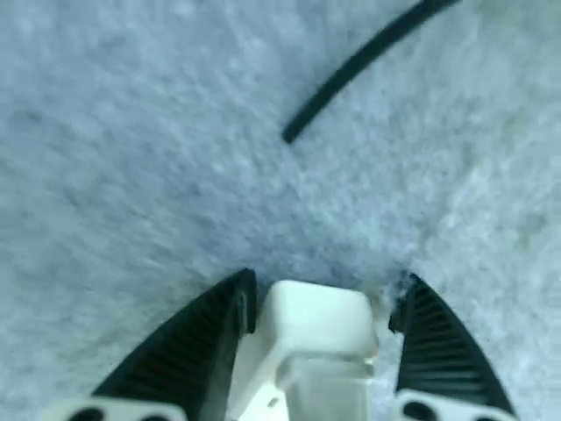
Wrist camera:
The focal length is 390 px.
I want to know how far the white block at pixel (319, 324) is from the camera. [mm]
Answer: roughly 110 mm
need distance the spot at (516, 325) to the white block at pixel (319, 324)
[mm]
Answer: roughly 93 mm
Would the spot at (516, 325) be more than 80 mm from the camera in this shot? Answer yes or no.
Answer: yes
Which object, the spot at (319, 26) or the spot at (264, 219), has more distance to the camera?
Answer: the spot at (264, 219)
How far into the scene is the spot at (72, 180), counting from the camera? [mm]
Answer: roughly 121 mm
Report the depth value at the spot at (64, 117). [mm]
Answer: roughly 112 mm
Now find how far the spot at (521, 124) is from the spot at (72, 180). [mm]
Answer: roughly 137 mm
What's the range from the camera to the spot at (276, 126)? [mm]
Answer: roughly 117 mm
